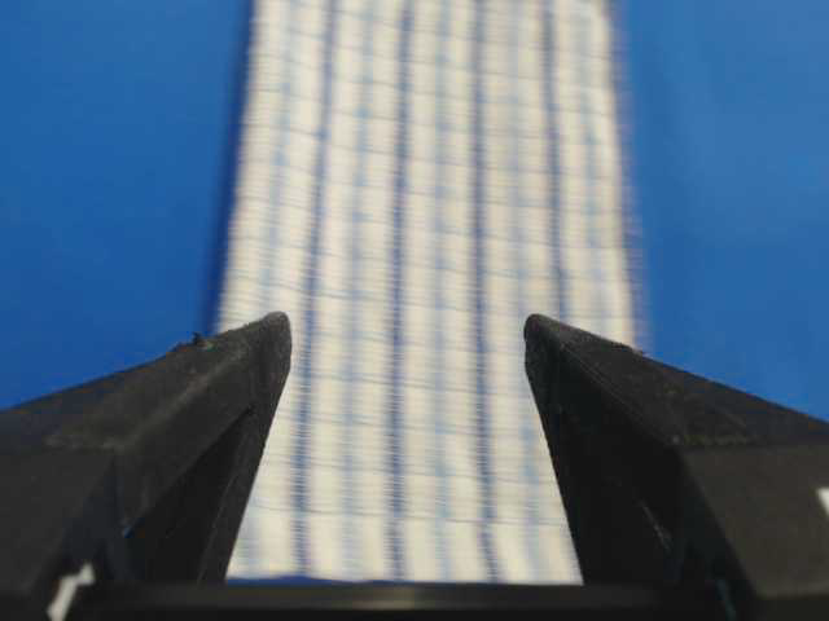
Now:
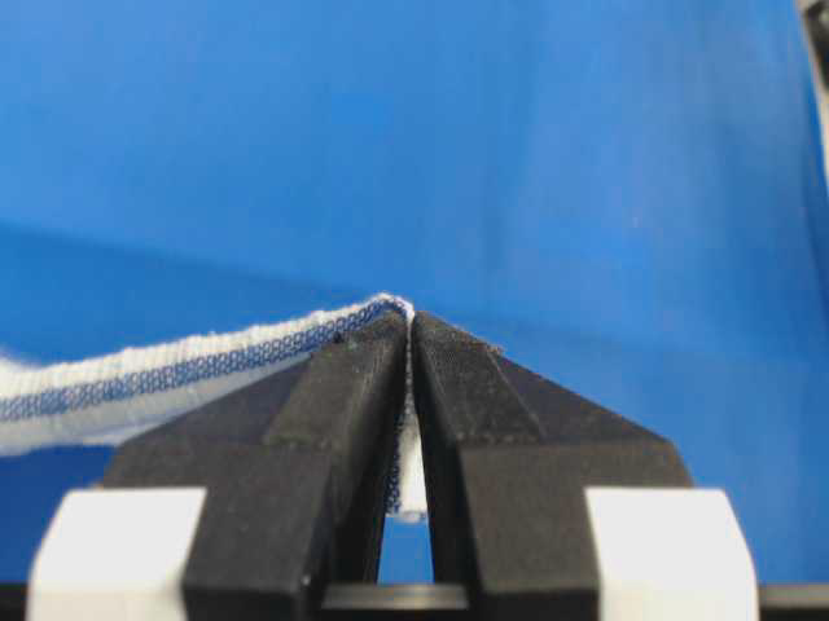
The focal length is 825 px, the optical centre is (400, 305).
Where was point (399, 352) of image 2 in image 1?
on the gripper
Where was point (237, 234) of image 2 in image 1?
out of view
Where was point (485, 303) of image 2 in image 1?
out of view
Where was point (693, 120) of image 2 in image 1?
out of view
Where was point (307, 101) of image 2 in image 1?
out of view
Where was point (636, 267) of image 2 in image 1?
out of view
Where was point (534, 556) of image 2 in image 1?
on the gripper
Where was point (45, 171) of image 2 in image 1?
out of view
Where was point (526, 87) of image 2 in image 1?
out of view
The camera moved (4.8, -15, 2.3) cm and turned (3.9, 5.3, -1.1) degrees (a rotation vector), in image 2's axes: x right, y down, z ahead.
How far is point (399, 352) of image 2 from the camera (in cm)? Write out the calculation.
Same point in image 1: it moves with the camera, so can't triangulate
Depth by eye ≈ 14.4 cm
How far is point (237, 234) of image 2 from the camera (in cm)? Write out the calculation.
Same point in image 1: out of view, so can't triangulate
Depth by eye ≈ 32.7 cm
